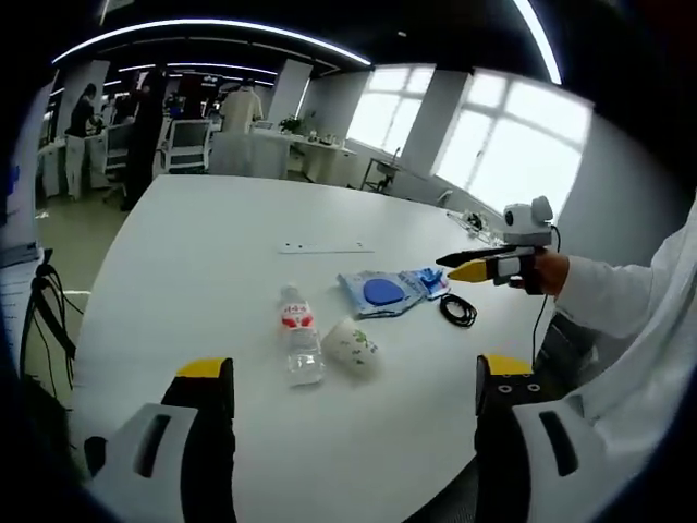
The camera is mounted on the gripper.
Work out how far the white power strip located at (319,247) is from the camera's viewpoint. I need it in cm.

Estimated at 60.6 cm.

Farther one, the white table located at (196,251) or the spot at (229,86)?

Farther: the spot at (229,86)

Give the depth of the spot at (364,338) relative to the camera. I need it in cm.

Depth: 31.9 cm.

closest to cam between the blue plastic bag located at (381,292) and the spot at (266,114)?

Closer: the blue plastic bag located at (381,292)

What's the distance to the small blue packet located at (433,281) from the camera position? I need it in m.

0.622 m.

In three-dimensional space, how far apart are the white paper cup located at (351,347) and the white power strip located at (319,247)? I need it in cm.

I get 34.8 cm.

